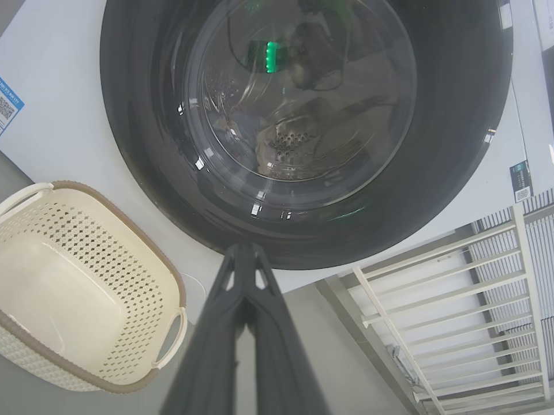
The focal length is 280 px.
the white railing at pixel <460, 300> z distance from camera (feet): 5.8
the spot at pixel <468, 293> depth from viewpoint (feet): 5.6
